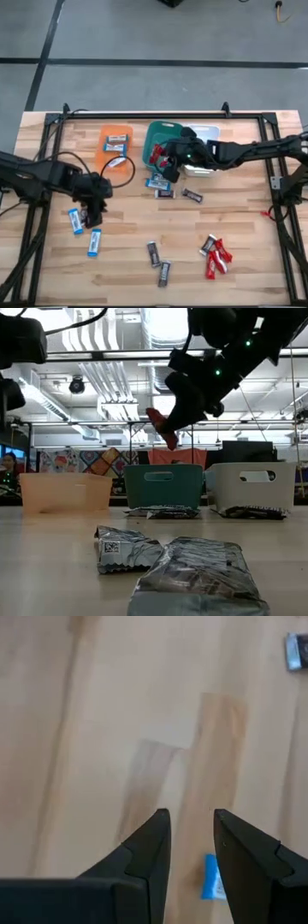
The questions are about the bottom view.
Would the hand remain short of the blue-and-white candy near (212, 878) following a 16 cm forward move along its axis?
no
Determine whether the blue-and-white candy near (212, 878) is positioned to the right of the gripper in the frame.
yes
